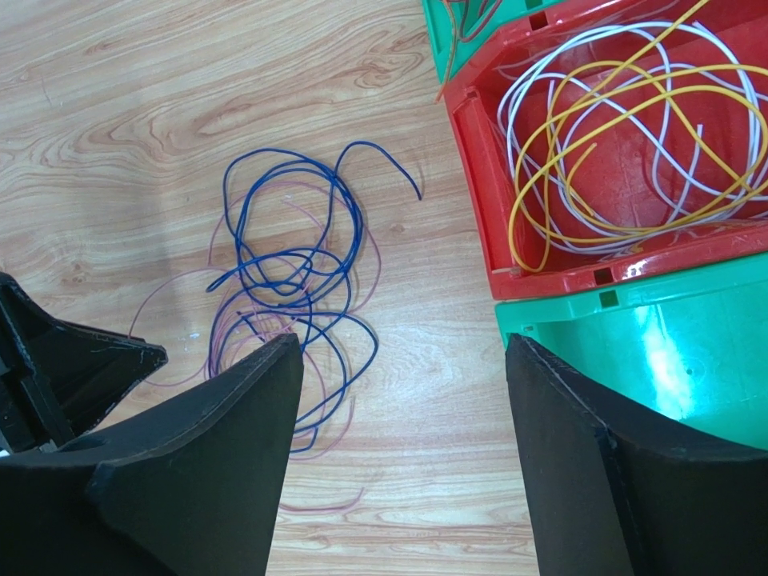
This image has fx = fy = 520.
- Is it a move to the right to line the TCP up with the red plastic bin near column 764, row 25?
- Yes.
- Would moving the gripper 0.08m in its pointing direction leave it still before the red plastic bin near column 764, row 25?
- Yes.
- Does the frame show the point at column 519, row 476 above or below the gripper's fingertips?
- Below.
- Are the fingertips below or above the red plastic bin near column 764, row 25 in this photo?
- Below.
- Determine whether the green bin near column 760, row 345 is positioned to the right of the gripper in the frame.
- Yes.
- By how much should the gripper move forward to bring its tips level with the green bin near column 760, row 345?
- Approximately 0.06m.
